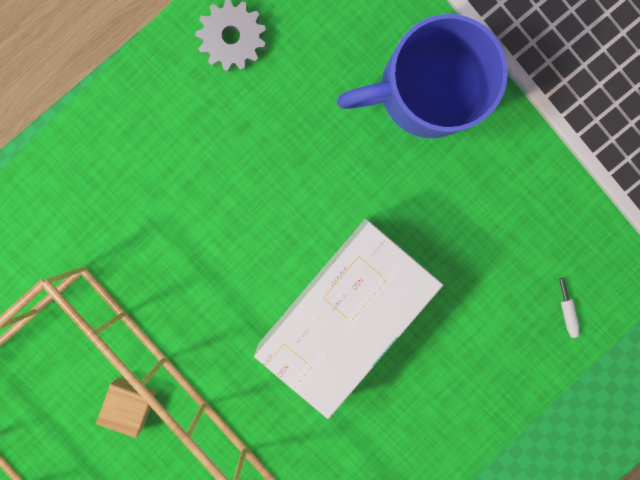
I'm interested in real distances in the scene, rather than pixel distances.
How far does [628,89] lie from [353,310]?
0.884ft

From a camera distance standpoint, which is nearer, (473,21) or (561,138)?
(473,21)

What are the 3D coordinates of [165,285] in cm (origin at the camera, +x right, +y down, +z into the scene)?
(-12.0, 3.5, 86.7)

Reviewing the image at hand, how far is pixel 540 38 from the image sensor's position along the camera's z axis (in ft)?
2.768

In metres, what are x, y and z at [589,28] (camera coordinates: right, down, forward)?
(0.203, -0.160, 0.844)

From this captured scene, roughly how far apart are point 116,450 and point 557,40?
1.517ft

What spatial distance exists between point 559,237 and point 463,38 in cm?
17.4

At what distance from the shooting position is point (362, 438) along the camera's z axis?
873mm

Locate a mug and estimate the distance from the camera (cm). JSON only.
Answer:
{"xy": [438, 78], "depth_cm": 85.6}

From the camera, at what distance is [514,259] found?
2.844 feet

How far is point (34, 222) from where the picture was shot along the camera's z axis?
0.865 meters

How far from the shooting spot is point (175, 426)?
2.453 ft

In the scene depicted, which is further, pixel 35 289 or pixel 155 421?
pixel 155 421

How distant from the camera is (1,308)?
2.848 feet

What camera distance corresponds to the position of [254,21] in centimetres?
83.7

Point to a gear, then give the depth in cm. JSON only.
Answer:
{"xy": [224, 24], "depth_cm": 83.8}

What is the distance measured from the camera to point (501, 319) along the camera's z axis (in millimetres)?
869

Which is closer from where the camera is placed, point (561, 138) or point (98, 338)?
point (98, 338)

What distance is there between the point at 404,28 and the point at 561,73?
12.4 cm
